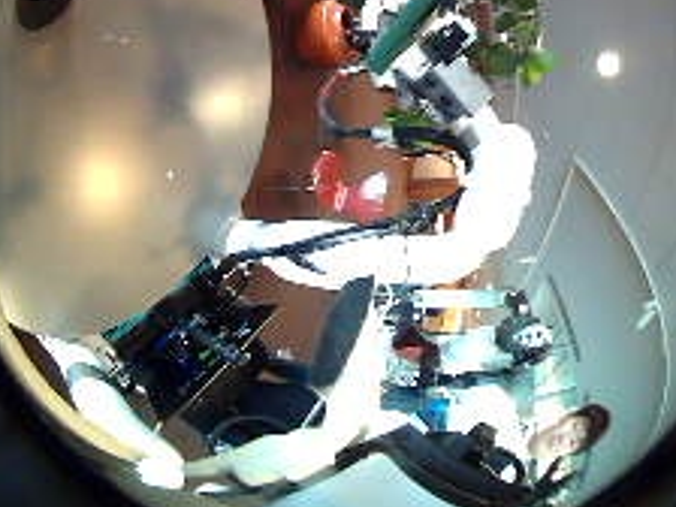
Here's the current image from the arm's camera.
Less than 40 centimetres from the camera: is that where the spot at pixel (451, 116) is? Yes.
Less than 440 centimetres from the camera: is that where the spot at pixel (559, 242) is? Yes.
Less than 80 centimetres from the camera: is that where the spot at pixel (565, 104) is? No.
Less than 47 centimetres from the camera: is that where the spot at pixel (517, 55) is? No.
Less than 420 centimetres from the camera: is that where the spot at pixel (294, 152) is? Yes.
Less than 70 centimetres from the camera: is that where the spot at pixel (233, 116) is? Yes.
